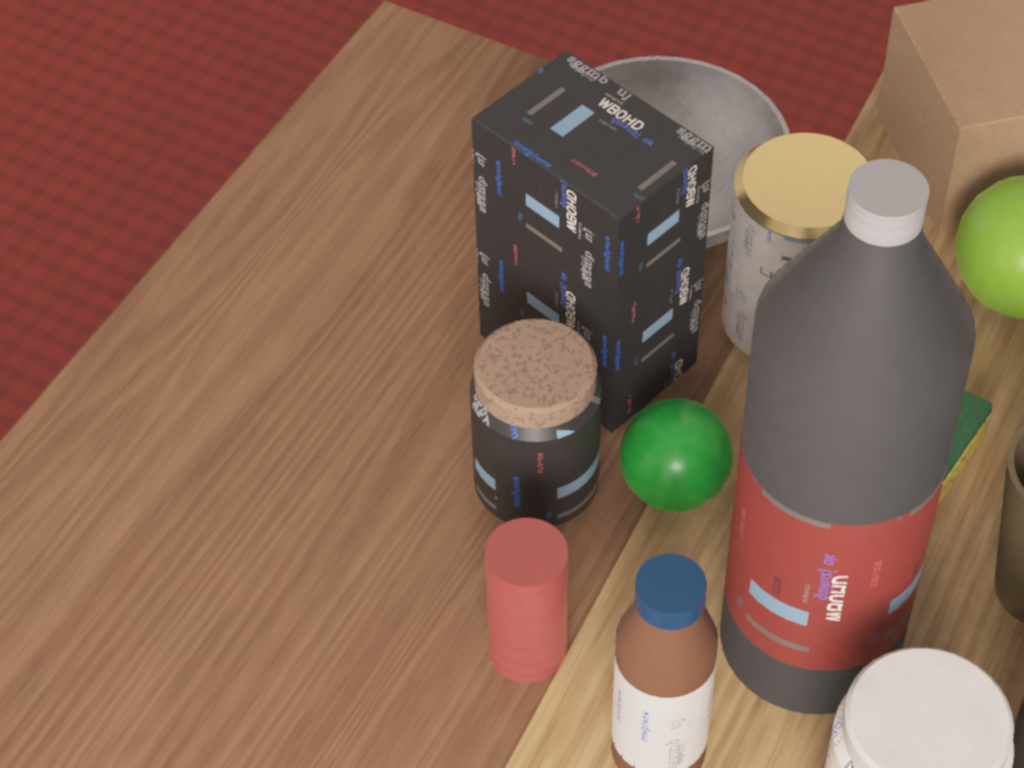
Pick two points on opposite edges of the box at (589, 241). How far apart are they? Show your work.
True size: about 11.7 cm
Opposite edges: (476, 232), (705, 251)
Size in pixels = sqrt((705 - 476)^2 + (251 - 232)^2) = 230 px
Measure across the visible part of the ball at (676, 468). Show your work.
True size: about 5.6 cm
Opposite edges: (676, 398), (676, 511)
Size in pixels = 511 - 398 = 113 px
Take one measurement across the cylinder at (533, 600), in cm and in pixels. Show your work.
True size: about 3.7 cm
Opposite edges: (487, 600), (567, 600)
Size in pixels = 567 - 487 = 80 px
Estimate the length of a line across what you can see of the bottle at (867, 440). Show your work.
True size: about 8.6 cm
Opposite edges: (744, 412), (947, 459)
Size in pixels = sqrt((947 - 744)^2 + (459 - 412)^2) = 208 px
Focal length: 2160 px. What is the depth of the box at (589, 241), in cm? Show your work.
Depth = focal length * true size / size in pixels = 2160 * 11.7 / 230 = 109.9 cm
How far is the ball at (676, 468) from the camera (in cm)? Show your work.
Depth = focal length * true size / size in pixels = 2160 * 5.6 / 113 = 107.0 cm
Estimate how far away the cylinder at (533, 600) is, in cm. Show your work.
Depth = focal length * true size / size in pixels = 2160 * 3.7 / 80 = 99.9 cm
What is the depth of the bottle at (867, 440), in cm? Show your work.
Depth = focal length * true size / size in pixels = 2160 * 8.6 / 208 = 89.3 cm
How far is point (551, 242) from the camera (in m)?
1.057
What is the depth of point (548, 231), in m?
1.053
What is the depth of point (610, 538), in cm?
108.7
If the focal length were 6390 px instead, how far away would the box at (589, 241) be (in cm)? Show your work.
Depth = focal length * true size / size in pixels = 6390 * 11.7 / 230 = 325.1 cm
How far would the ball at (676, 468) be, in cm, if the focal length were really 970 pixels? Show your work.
Depth = focal length * true size / size in pixels = 970 * 5.6 / 113 = 48.1 cm
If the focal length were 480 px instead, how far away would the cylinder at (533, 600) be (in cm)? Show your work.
Depth = focal length * true size / size in pixels = 480 * 3.7 / 80 = 22.2 cm
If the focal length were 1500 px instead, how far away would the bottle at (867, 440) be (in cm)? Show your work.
Depth = focal length * true size / size in pixels = 1500 * 8.6 / 208 = 62.0 cm
